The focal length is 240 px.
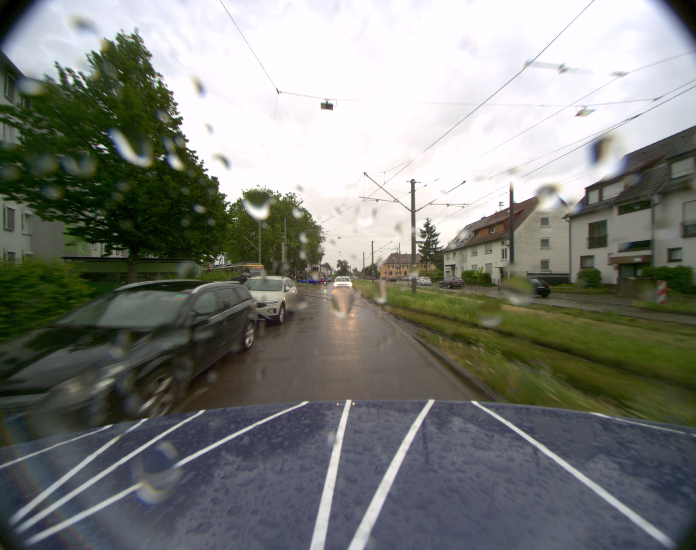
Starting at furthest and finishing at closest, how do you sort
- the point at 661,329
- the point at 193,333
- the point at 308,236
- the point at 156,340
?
the point at 308,236 → the point at 661,329 → the point at 193,333 → the point at 156,340

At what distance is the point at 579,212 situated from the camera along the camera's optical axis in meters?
21.5

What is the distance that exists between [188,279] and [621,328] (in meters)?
16.1

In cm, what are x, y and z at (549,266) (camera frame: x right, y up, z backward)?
(2497, 138, -3050)

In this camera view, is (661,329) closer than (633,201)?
Yes

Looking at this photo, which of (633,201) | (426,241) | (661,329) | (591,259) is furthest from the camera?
(426,241)

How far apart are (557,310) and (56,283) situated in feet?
52.1

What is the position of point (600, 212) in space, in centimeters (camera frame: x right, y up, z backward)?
(2050, 530, -1994)

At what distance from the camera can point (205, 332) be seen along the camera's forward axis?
3618 millimetres

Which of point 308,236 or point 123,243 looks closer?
point 123,243

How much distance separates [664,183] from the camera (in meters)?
16.0

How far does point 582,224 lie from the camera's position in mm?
21455

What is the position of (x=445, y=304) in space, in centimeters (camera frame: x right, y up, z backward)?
(430, -117, -1088)

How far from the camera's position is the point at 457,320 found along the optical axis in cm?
810

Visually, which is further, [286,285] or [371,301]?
[371,301]

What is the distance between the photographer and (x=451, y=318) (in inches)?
339

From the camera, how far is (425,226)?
57.9 metres

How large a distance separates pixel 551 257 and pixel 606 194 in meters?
12.0

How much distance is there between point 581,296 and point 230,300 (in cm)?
2283

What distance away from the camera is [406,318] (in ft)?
28.9

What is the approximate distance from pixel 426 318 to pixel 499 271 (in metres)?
29.9

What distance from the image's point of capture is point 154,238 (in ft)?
35.1

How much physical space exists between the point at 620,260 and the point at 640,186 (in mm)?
5339
